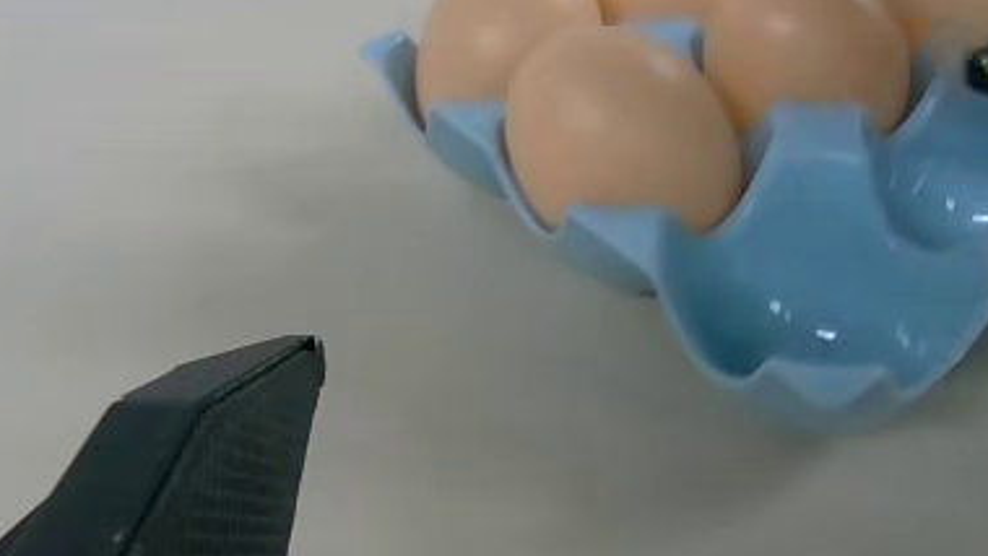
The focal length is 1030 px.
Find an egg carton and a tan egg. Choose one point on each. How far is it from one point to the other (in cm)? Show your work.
Egg carton: at (872, 250), depth ≈ 15.7 cm
Tan egg: at (617, 126), depth ≈ 15.5 cm
Difference in the image plane ≈ 4.3 cm
Depth difference = 15.7 - 15.5 = 0.2 cm
Distance = √(difference in the image plane² + depth difference²) = √(4.3² + 0.2²) = 4.3 cm
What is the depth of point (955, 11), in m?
0.178
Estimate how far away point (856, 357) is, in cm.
15.5
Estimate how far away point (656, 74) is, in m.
0.159
